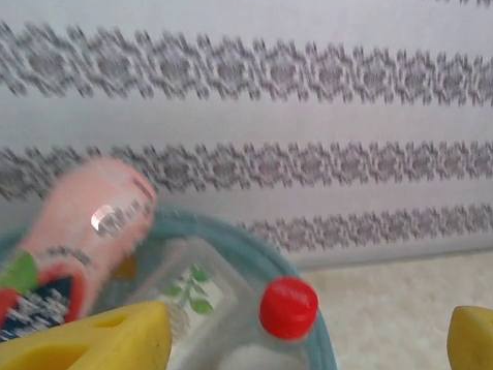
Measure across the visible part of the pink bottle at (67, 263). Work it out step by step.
True size ≈ 5.3 cm
Edges: (27, 234), (100, 288)
Size in pixels = sqrt((100 - 27)^2 + (288 - 234)^2) = 91 px
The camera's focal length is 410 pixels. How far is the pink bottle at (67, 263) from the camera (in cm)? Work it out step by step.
Distance = focal length * true size / size in pixels = 410 * 5.3 / 91 = 23.9 cm
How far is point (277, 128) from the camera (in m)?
0.516
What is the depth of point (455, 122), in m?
0.596
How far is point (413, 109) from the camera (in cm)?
56.0
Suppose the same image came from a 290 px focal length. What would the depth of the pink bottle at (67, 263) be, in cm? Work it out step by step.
Distance = focal length * true size / size in pixels = 290 * 5.3 / 91 = 16.9 cm
